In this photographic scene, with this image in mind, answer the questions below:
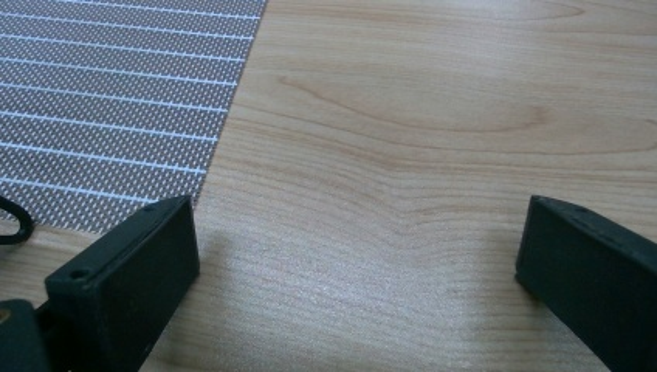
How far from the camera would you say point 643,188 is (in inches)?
4.27

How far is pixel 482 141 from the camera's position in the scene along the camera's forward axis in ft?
0.383

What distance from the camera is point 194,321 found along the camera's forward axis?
91mm

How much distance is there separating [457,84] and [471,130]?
0.071ft

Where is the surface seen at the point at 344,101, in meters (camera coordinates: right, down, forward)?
(0.007, -0.032, 0.125)

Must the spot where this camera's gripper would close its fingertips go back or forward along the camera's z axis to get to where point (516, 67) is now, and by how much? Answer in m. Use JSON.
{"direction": "forward", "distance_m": 0.020}

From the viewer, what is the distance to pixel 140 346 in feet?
0.211

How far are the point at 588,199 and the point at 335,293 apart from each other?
0.283ft

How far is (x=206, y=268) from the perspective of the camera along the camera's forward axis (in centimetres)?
9.7

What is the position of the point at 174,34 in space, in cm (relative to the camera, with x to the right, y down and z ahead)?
(-6.4, -6.4, 14.1)

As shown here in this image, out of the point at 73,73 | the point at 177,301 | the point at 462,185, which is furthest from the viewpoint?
the point at 73,73

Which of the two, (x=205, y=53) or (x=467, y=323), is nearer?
(x=467, y=323)

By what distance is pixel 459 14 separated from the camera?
0.481 feet

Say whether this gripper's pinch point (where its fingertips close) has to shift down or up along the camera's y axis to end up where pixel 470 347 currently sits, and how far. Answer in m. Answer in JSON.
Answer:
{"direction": "down", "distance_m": 0.034}

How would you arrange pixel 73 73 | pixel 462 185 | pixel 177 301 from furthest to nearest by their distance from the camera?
pixel 73 73 > pixel 462 185 > pixel 177 301

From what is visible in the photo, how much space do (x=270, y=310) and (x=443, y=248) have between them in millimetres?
53

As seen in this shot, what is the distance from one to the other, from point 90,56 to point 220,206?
3.59 inches

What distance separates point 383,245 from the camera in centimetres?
10.0

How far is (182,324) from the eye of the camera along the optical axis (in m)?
0.090

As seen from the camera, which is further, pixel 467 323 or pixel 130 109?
pixel 130 109

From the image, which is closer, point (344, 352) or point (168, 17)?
point (344, 352)

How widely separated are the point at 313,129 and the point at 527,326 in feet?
0.287

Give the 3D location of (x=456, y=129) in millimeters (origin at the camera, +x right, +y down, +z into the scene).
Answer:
(46, -20, 119)

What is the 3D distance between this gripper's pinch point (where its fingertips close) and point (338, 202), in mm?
9

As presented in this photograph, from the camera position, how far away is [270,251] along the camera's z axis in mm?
99

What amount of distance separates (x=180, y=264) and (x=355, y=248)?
0.048 meters

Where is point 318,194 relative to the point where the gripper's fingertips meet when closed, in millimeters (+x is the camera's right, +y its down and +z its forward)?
(-12, -6, -5)
